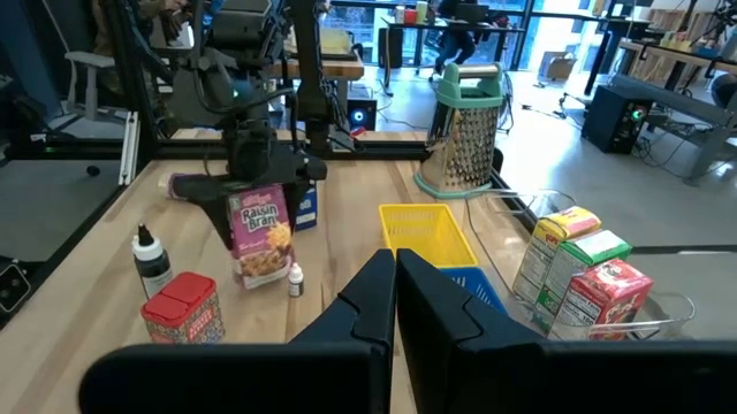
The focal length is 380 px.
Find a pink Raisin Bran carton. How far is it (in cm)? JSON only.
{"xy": [261, 251], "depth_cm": 47.0}
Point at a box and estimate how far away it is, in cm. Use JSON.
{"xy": [605, 297], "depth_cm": 34.3}
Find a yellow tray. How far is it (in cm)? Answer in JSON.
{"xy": [420, 225], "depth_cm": 60.4}
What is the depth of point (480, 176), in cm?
76.1
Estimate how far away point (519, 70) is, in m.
4.758
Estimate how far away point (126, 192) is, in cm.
67.9
